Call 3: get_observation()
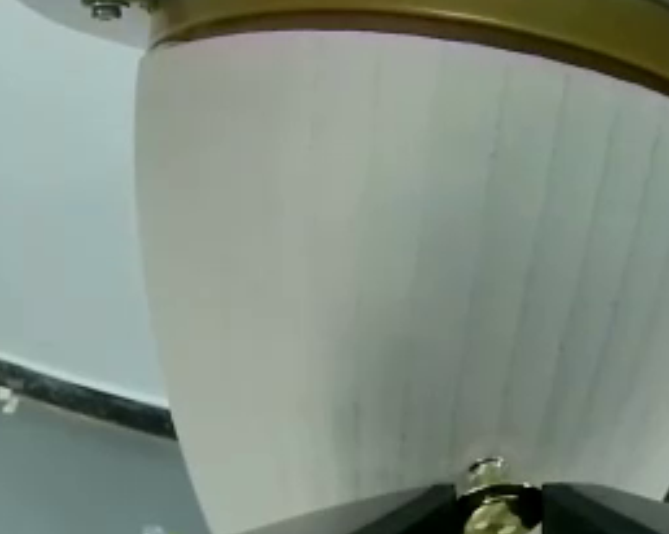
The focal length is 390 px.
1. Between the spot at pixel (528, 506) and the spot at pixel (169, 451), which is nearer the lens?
The spot at pixel (528, 506).
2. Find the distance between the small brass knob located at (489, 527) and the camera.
0.088 metres.
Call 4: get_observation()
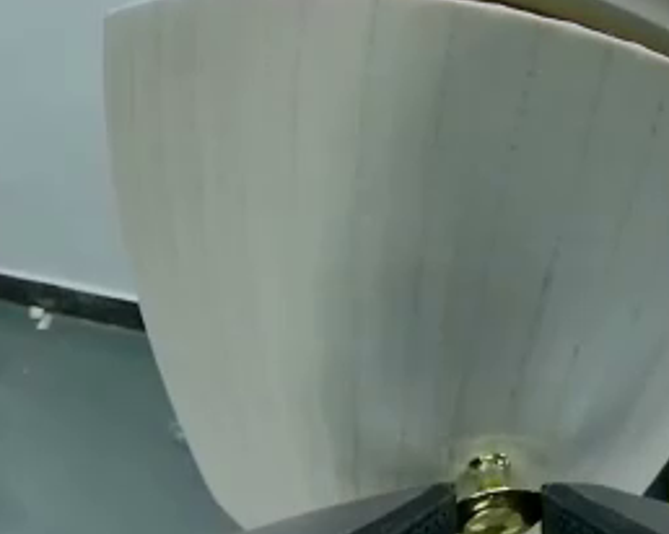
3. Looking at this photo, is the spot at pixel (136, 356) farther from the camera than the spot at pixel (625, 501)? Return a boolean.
True
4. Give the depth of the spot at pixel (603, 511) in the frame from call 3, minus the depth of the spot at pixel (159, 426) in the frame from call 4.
-0.761 metres.
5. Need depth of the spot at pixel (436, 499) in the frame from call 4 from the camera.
0.091 metres.
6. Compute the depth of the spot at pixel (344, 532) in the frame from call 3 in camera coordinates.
0.079 metres.
